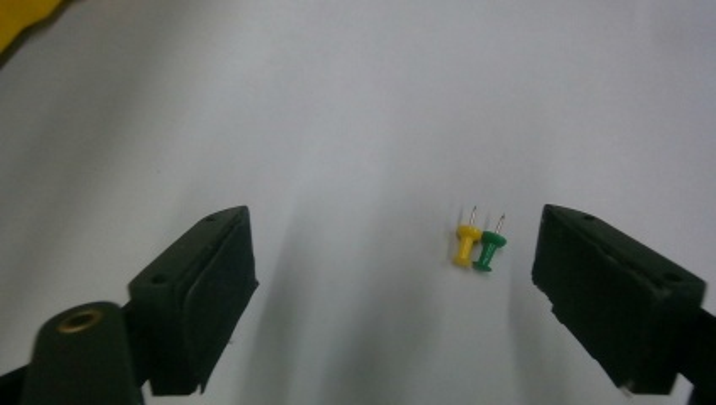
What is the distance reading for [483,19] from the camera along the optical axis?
0.595 feet

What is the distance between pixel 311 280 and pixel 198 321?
0.205ft

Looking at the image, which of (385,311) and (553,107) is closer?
(385,311)

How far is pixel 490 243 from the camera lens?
0.13 metres

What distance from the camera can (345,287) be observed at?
0.13m

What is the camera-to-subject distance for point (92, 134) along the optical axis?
14.0cm

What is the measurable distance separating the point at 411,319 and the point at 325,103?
0.09 m

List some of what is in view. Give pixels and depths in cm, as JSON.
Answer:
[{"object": "green pushpin", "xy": [488, 252], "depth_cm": 13.1}, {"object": "yellow pushpin", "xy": [463, 245], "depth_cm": 13.2}]

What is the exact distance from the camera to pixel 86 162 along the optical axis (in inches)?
5.33

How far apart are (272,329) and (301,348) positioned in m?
0.01

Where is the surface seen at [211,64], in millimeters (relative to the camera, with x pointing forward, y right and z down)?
(156, -63, -59)

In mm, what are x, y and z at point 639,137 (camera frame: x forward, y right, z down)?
(164, 127, -29)

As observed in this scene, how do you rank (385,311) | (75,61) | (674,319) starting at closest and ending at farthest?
(674,319) < (385,311) < (75,61)

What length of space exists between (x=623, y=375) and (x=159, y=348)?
8.6cm

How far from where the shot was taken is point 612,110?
168mm

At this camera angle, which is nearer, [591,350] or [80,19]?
[591,350]

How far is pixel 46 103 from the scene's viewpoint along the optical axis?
142 millimetres

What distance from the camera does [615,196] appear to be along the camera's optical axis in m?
0.15
